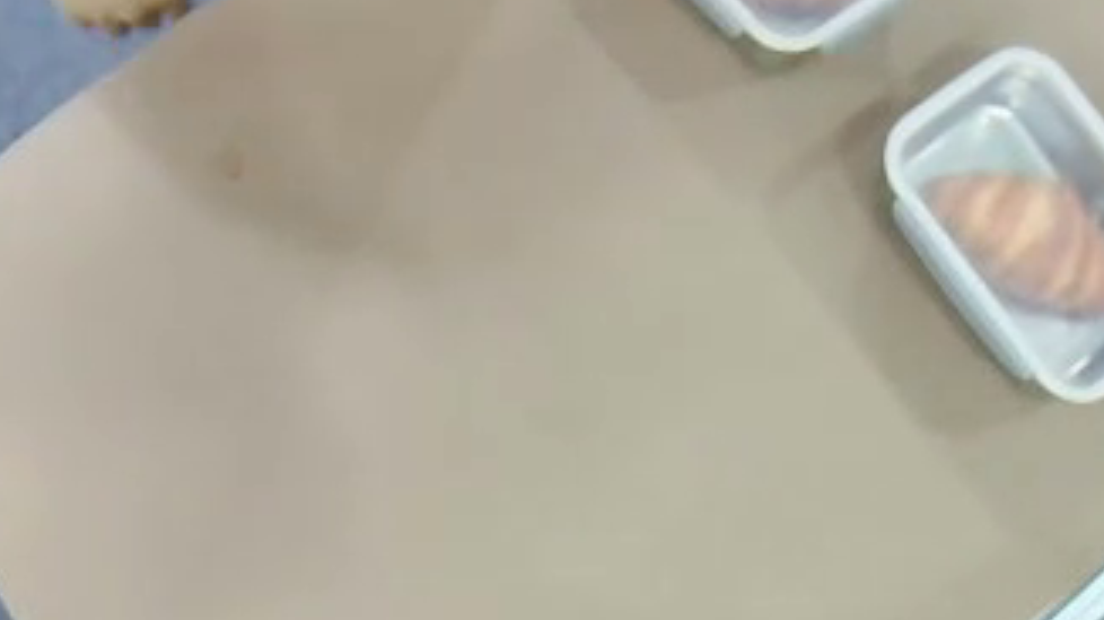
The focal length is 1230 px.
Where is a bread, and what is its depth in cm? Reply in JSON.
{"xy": [1034, 238], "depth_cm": 67.0}
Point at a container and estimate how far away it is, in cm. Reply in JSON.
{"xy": [1010, 113], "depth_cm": 71.6}
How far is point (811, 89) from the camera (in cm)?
71.5
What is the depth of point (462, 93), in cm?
69.6
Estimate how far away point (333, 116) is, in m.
0.69
